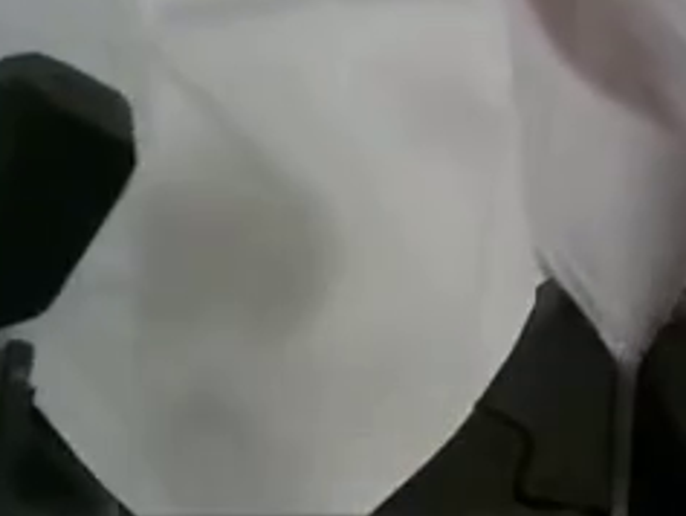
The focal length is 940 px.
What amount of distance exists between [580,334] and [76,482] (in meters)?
0.141

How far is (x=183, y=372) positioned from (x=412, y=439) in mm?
71

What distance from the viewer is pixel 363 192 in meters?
0.230

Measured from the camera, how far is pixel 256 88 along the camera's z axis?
0.799 ft

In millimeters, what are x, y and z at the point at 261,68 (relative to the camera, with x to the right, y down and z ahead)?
(-20, -48, 242)

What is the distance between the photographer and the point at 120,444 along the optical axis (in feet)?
0.916

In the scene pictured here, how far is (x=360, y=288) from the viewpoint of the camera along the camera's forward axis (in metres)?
0.233

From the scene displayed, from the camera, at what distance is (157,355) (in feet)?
0.888

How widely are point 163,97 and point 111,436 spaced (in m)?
0.095

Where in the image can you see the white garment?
(606,236)

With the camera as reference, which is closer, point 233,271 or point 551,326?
point 551,326

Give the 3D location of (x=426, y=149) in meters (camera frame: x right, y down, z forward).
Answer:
(0.020, -0.025, 0.218)

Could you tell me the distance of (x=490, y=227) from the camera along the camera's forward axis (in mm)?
210

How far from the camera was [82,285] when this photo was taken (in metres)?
0.284

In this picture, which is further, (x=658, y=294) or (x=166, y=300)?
(x=166, y=300)

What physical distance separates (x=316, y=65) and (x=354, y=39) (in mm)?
13

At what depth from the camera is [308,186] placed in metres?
0.238
